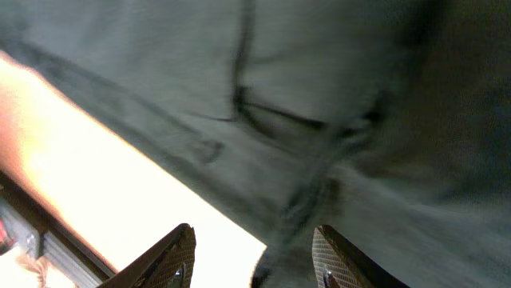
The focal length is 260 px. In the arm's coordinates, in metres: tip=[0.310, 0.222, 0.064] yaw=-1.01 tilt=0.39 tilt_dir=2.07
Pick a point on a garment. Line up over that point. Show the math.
Garment: at (139, 57)
Spot straight below the gripper: (300, 156)
Error right in the image ≈ -0.119 m
Error up in the image ≈ 0.053 m
Image right, in the arm's axes = (cos(yaw), sin(yaw)) = (cos(-1.01), sin(-1.01)) = (0.532, -0.847)
Image up, in the arm's axes = (-sin(yaw), cos(yaw)) = (0.847, 0.532)
Move = error right * image right + error up * image up = -0.119 * (0.532, -0.847) + 0.053 * (0.847, 0.532) = (-0.018, 0.129) m
New position = tip + move = (0.310, 0.222) + (-0.018, 0.129) = (0.292, 0.351) m
Distance to move = sqrt((-0.018)^2 + 0.129^2) = 0.130 m
Already lined up (within 0.02 m)? 0.130 >= 0.02, so no
